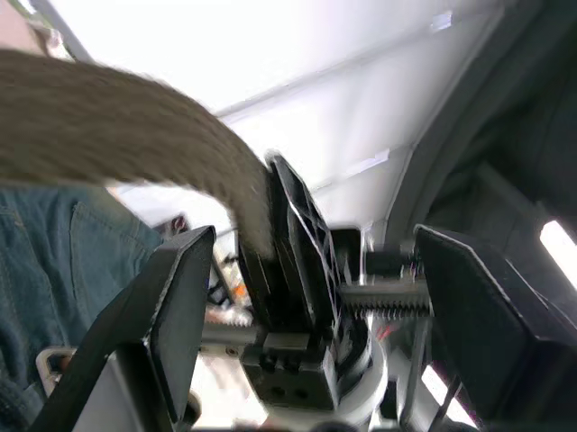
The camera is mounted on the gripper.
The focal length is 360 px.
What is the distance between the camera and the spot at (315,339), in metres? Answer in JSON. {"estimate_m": 0.127}
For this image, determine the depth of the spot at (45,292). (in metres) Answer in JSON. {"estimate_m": 0.259}
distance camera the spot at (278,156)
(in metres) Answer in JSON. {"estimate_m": 0.109}
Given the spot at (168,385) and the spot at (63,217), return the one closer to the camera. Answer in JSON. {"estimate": "spot at (168,385)"}
